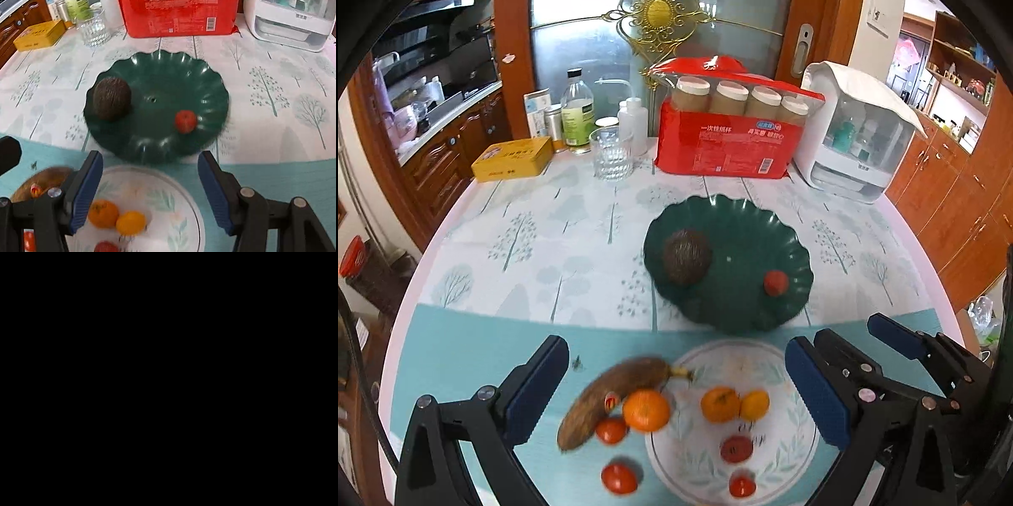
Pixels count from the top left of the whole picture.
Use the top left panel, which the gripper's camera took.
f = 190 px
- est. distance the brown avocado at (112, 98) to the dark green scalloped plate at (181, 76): 14.4 cm
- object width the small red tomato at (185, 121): 3.3 cm
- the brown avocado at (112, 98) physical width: 6.4 cm
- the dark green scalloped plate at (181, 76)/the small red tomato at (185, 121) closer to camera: the small red tomato
